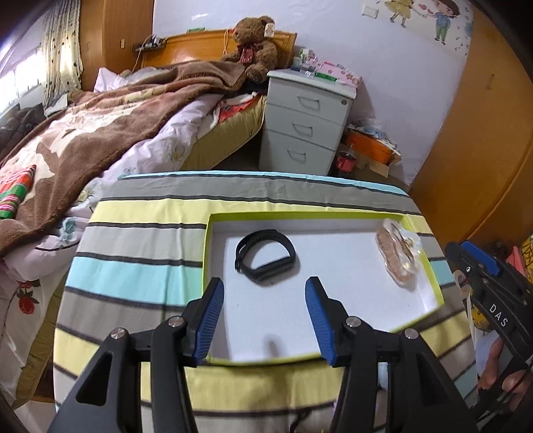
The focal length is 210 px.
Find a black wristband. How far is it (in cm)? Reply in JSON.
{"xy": [274, 268], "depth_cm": 20.3}
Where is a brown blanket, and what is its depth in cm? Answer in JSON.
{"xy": [128, 119], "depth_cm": 58.5}
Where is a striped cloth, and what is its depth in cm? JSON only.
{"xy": [136, 271], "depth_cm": 19.4}
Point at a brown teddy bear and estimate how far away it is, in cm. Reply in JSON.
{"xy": [249, 54], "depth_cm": 77.8}
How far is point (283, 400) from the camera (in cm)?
13.5
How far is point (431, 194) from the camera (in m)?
0.847
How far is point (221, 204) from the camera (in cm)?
27.1
